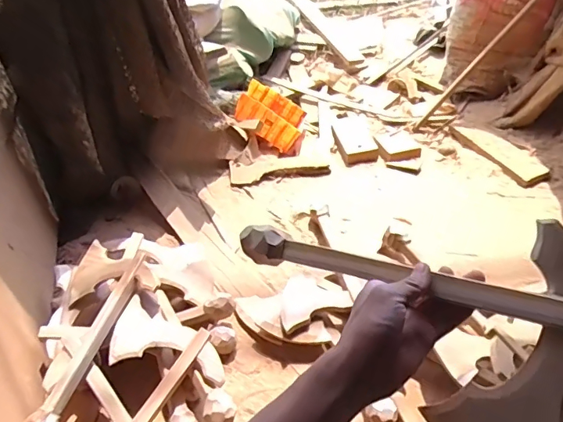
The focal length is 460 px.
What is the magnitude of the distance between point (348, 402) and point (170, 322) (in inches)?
24.46

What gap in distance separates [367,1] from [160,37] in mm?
1502

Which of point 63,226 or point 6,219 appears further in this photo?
point 63,226

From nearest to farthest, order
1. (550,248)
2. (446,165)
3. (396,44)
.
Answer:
(550,248)
(446,165)
(396,44)

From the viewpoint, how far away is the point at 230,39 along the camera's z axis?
1.649 m

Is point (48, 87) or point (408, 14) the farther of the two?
point (408, 14)

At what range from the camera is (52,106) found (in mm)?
1201

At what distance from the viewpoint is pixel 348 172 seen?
4.574 ft

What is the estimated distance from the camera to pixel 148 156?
1359 millimetres

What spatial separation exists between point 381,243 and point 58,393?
76.3 cm

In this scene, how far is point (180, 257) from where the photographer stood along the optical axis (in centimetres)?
117.7

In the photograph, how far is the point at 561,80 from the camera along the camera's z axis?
4.396ft

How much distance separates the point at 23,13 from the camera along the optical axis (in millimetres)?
1002

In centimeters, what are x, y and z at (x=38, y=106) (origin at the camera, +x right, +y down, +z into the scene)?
(-62.3, -26.9, 117.4)

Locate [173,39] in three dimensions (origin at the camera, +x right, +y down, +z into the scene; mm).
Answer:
(-268, -424, 1138)

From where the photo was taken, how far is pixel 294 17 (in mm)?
1913

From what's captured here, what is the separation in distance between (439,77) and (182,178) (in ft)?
3.572

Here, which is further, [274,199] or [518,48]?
[518,48]

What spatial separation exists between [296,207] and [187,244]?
315 millimetres

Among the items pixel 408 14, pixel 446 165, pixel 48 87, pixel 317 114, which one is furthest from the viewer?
pixel 408 14

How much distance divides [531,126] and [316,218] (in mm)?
793

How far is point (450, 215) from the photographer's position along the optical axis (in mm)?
1236

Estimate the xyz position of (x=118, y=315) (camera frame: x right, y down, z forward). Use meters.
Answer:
(-0.315, 0.203, 0.888)
